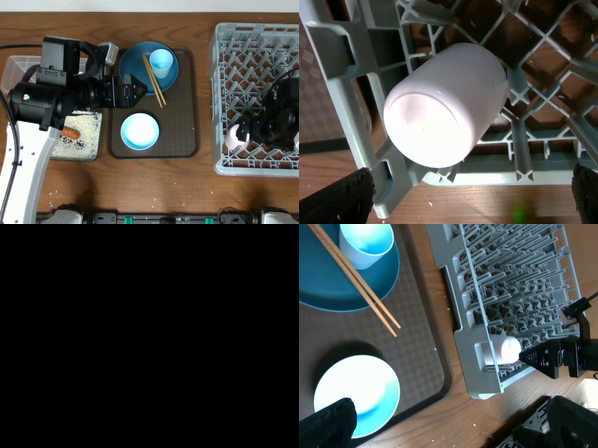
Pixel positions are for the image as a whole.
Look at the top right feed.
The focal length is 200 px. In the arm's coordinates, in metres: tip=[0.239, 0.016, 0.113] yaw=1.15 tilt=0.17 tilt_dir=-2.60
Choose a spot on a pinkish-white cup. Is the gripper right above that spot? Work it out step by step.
Pinkish-white cup: pixel (445, 102)
Going straight down, the gripper lands at: (486, 105)
Error right in the image: about -0.015 m
Error up in the image: about 0.035 m
Image right, in the arm's axes = (cos(yaw), sin(yaw)) = (cos(1.15), sin(1.15)) = (0.408, 0.913)
Image up, in the arm's axes = (-sin(yaw), cos(yaw)) = (-0.913, 0.408)
Move = error right * image right + error up * image up = -0.015 * (0.408, 0.913) + 0.035 * (-0.913, 0.408) = (-0.038, 0.001) m
New position = tip + move = (0.239, 0.016) + (-0.038, 0.001) = (0.201, 0.017) m
Length of the move = sqrt((-0.038)^2 + 0.001^2) = 0.038 m
Lined up (within 0.02 m)? 0.038 >= 0.02, so no
